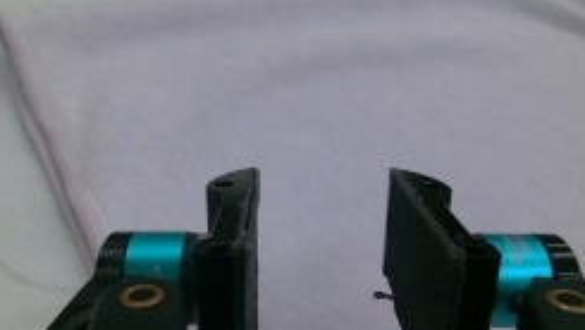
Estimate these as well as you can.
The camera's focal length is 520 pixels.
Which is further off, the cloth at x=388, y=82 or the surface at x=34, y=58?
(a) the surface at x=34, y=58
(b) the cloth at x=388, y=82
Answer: (b) the cloth at x=388, y=82
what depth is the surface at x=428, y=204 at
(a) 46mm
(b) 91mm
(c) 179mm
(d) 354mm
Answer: (b) 91mm
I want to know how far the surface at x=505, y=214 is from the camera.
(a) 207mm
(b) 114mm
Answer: (a) 207mm
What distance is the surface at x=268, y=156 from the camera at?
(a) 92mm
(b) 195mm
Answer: (b) 195mm
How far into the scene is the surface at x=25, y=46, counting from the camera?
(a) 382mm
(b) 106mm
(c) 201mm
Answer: (c) 201mm
